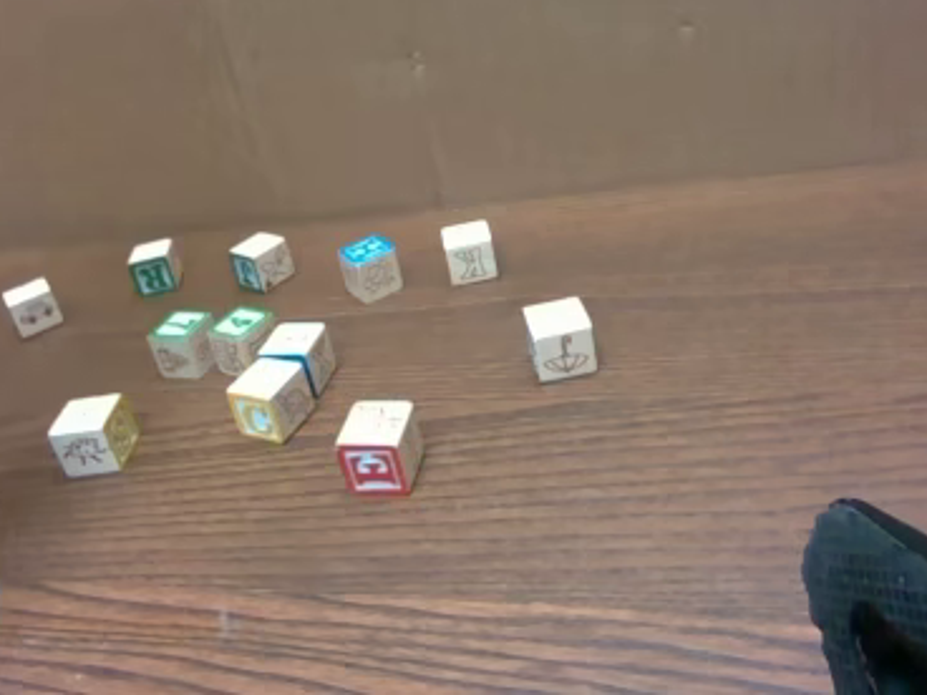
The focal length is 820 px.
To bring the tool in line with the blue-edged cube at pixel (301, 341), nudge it left.
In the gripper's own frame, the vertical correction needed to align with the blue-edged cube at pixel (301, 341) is 16.7 centimeters down.
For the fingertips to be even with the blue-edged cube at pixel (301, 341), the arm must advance 31.4 centimeters.
